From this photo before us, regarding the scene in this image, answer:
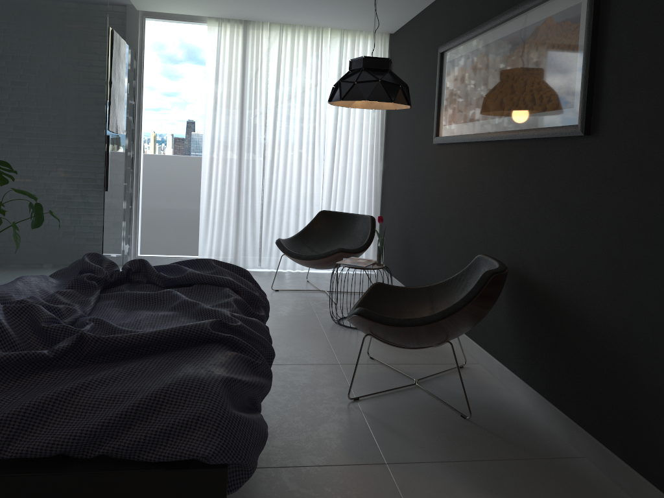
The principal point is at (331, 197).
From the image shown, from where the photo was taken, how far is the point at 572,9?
261cm

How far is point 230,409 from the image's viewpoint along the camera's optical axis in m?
1.63

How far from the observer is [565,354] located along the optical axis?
8.42ft

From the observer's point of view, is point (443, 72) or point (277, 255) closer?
point (443, 72)

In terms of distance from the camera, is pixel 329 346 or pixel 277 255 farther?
pixel 277 255

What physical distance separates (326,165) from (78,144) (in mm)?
2403

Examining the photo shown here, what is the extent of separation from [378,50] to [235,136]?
5.57 feet

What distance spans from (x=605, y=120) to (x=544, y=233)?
2.17 feet

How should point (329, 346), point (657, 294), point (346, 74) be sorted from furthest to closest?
1. point (346, 74)
2. point (329, 346)
3. point (657, 294)

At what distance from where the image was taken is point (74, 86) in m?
4.39

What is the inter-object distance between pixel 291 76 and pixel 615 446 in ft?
14.4

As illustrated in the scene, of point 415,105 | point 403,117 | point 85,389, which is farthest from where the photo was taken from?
point 403,117

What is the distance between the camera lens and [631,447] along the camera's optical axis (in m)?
2.12

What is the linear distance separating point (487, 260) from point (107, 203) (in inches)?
120

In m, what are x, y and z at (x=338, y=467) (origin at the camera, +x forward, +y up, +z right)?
(2.20, -1.03, 0.03)

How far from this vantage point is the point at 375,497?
79.1 inches

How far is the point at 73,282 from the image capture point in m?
2.51

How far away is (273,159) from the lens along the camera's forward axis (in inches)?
226

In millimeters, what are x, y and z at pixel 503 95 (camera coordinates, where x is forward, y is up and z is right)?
(3270, 584, 979)

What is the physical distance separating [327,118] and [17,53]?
2.79m

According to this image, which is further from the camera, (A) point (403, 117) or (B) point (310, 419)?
(A) point (403, 117)

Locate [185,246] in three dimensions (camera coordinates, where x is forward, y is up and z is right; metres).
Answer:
(5.84, -0.49, -1.50)

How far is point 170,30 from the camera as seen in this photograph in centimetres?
567
